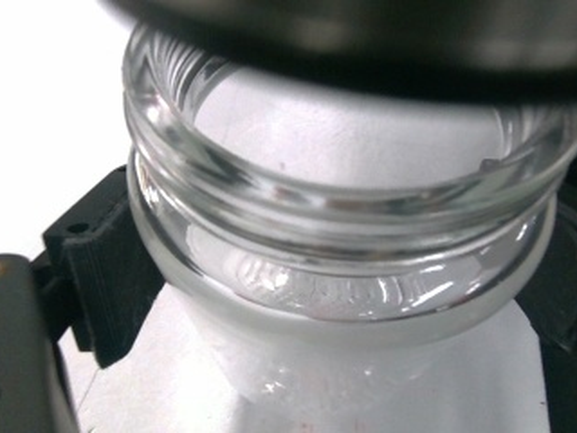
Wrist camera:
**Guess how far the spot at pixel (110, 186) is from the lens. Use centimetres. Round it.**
9

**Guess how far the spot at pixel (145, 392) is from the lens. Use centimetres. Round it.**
17

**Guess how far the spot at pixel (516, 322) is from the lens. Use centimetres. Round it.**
20

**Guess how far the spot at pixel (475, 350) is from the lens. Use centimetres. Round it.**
19

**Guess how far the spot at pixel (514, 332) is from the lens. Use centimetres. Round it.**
19

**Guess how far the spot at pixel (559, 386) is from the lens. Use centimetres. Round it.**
18

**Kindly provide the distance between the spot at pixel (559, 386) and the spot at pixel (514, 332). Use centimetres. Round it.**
3

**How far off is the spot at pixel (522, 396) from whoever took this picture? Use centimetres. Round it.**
18

